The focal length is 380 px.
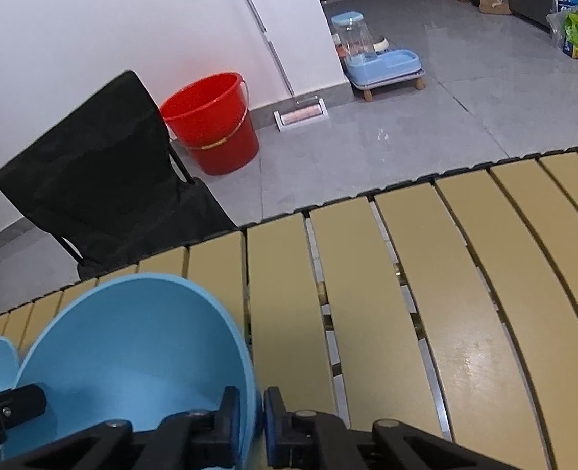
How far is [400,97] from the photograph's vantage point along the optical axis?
143.7 centimetres

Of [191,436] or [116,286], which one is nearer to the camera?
[191,436]

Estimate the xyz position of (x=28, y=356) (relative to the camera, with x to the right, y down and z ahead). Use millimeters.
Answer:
(-139, 59, 160)

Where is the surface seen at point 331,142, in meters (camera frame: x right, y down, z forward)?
(0.153, -0.336, 1.338)

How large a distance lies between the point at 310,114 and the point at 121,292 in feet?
4.500

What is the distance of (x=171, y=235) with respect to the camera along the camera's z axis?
0.787 metres

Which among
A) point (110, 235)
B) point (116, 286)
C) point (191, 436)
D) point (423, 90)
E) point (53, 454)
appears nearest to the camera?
point (53, 454)

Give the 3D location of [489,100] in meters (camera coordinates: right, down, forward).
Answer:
(0.792, -0.564, 1.293)

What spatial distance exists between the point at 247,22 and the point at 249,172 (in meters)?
0.578

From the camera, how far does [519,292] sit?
228 millimetres

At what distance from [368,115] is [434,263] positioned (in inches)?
49.29

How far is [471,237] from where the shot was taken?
0.890ft

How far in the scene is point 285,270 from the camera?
304mm

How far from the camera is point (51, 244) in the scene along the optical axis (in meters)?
1.580

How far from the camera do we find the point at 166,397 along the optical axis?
0.188 m

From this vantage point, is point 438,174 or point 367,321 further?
point 438,174

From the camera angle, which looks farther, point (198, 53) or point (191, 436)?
point (198, 53)

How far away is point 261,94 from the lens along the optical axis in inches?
57.33

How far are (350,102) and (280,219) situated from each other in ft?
4.270

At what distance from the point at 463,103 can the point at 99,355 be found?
149.4cm

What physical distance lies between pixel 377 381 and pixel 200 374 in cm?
10.9

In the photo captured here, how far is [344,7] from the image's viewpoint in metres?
2.728

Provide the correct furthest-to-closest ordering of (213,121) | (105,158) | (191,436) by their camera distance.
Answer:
1. (213,121)
2. (105,158)
3. (191,436)
